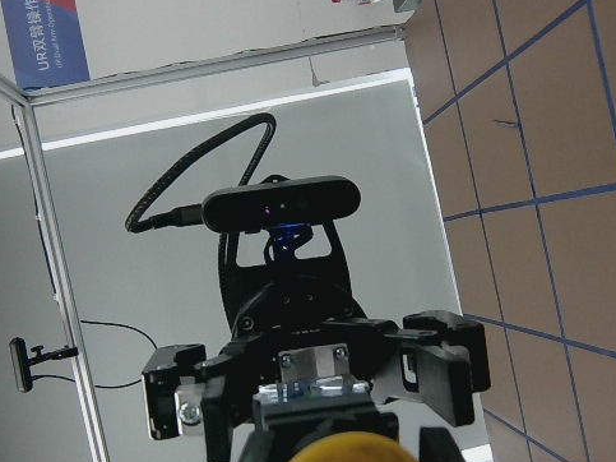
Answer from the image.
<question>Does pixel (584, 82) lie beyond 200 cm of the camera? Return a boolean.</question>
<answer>False</answer>
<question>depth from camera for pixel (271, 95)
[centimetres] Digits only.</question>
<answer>255.5</answer>
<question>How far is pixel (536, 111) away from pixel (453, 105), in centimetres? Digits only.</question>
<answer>33.6</answer>
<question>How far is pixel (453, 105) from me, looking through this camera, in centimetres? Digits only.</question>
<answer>126.1</answer>
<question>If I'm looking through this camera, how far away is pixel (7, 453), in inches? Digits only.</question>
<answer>95.3</answer>
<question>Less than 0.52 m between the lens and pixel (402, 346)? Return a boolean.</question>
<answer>True</answer>
